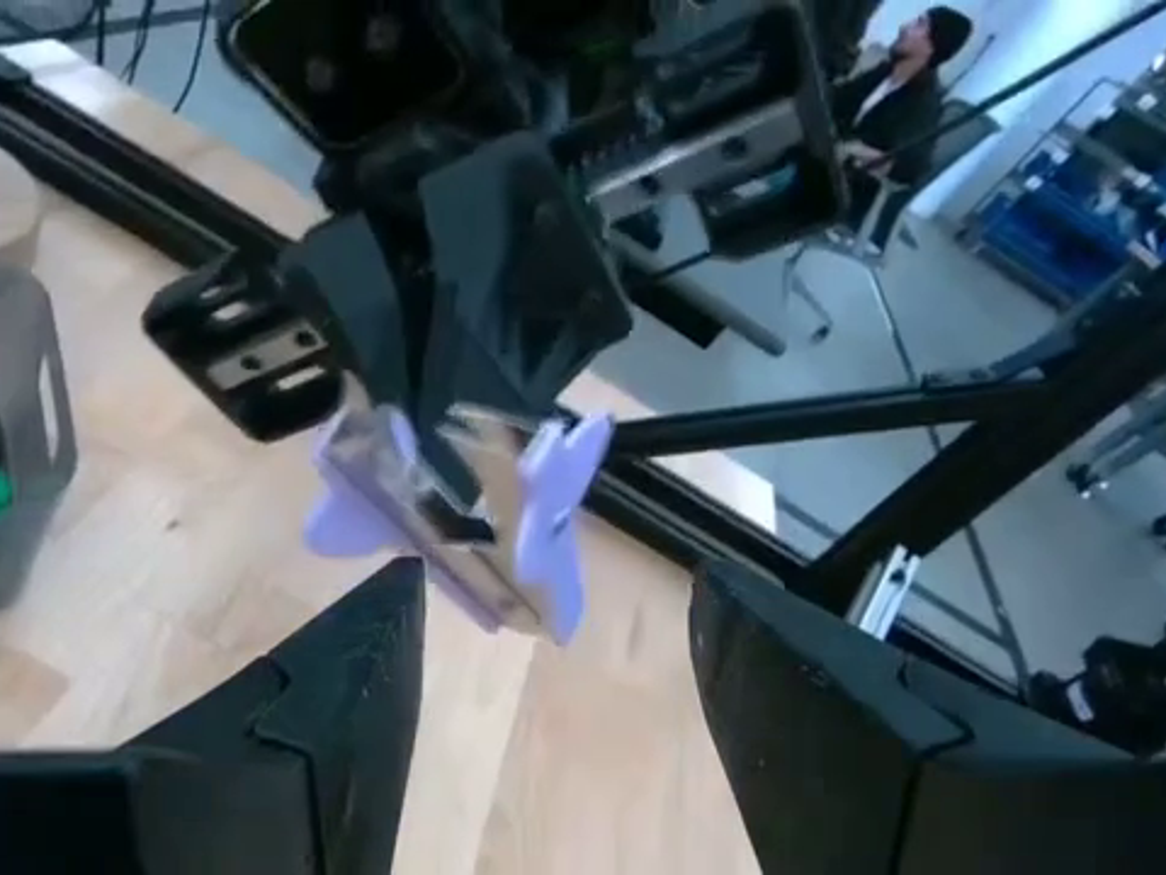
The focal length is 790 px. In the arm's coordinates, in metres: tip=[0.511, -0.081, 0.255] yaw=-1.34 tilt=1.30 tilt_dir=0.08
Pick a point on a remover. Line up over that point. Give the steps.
Remover: pixel (552, 511)
Where the gripper would land: below the image
Gap right in the image ~ 0.002 m
Gap up in the image ~ 0.016 m
Image right, in the arm's axes = (cos(yaw), sin(yaw)) = (cos(-1.34), sin(-1.34)) = (0.229, -0.973)
Image up, in the arm's axes = (-sin(yaw), cos(yaw)) = (0.973, 0.229)
Move = gap right * image right + gap up * image up = 0.002 * (0.229, -0.973) + 0.016 * (0.973, 0.229) = (0.016, 0.002) m
New position = tip + move = (0.511, -0.081) + (0.016, 0.002) = (0.527, -0.079) m
Length of the move = sqrt(0.016**2 + 0.002**2) = 0.016 m
Lined up to begin with (within 0.02 m)? 0.016 < 0.02, so yes
